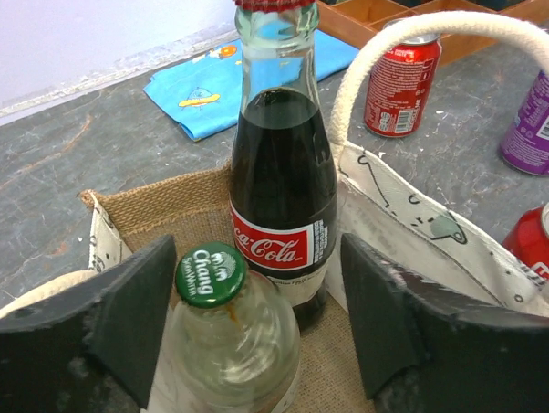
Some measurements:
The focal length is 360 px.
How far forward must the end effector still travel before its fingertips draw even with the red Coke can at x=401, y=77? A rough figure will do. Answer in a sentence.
Projected onto the approach axis, the distance from the fingertips to the red Coke can at x=401, y=77 comes to 23 cm.

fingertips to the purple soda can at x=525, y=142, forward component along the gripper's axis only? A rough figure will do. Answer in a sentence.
The approach depth from the fingertips to the purple soda can at x=525, y=142 is about 18 cm.

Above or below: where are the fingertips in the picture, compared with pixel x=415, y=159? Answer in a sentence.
In the picture, the fingertips are below pixel x=415, y=159.

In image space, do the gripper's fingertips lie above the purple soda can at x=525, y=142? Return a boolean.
False.

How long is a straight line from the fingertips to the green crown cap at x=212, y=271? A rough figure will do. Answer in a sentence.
The distance from the fingertips to the green crown cap at x=212, y=271 is 2 cm.

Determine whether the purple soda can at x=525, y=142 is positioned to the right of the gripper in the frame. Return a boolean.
True

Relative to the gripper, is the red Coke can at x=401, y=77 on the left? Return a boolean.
False

